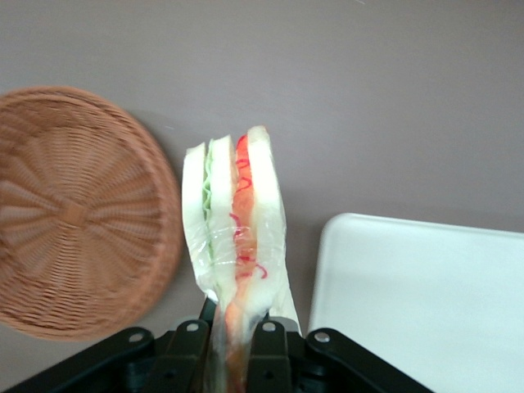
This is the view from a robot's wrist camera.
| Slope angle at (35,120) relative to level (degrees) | 58 deg |
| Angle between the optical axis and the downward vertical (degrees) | 5 deg |
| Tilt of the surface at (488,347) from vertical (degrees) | 90 deg |
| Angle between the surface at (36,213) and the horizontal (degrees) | 1 deg |
